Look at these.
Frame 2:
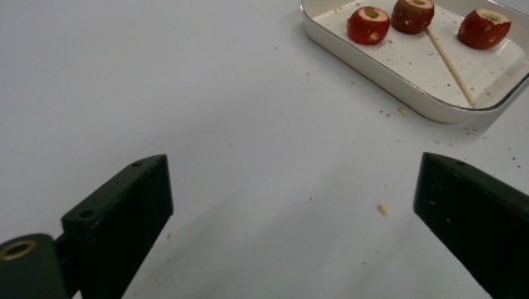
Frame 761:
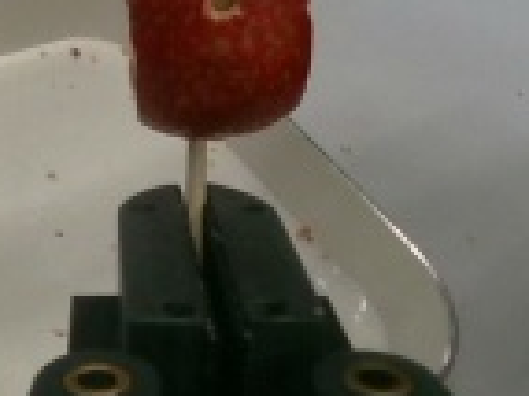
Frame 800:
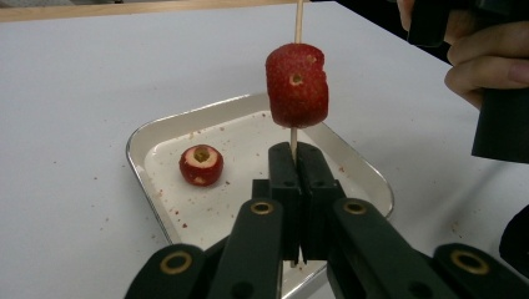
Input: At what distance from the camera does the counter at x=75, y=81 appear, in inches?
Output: 9.8 inches
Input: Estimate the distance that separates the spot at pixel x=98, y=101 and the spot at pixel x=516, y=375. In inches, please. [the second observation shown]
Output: 5.2 inches
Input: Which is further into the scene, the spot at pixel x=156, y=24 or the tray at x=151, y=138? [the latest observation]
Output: the spot at pixel x=156, y=24
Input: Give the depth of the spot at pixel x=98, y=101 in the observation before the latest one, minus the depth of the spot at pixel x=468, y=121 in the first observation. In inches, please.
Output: 2.3 inches
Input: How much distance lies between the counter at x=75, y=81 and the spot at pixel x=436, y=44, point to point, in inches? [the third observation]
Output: 11.3 inches
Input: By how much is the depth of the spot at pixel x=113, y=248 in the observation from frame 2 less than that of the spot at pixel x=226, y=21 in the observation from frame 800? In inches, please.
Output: 13.3 inches
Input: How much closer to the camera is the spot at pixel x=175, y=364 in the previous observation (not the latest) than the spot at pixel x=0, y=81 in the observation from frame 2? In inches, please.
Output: 3.5 inches
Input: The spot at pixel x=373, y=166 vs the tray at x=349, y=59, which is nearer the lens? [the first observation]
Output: the spot at pixel x=373, y=166
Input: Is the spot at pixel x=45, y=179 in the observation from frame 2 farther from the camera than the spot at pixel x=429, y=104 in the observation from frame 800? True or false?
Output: false
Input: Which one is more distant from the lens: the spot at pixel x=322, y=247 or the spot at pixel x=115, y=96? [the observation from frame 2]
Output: the spot at pixel x=115, y=96
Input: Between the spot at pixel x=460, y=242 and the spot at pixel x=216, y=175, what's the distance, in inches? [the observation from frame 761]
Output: 3.0 inches
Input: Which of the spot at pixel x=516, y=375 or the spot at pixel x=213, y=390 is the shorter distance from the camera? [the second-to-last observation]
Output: the spot at pixel x=213, y=390
